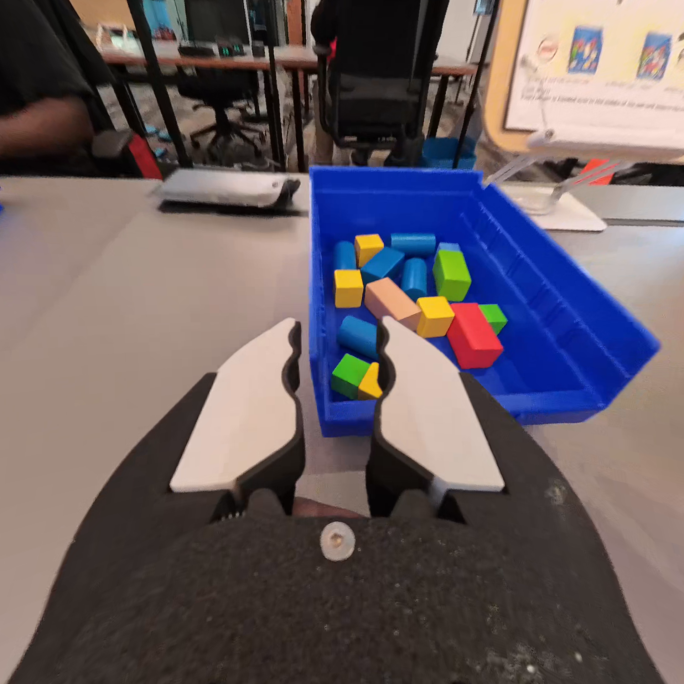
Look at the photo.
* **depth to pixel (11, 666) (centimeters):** 14.7
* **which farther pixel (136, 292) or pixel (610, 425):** pixel (136, 292)
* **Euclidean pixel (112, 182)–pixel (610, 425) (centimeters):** 80.4
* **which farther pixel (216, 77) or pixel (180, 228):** pixel (216, 77)
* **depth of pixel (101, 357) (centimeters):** 27.3
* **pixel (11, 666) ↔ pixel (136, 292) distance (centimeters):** 30.0
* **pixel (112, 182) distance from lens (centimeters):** 53.1
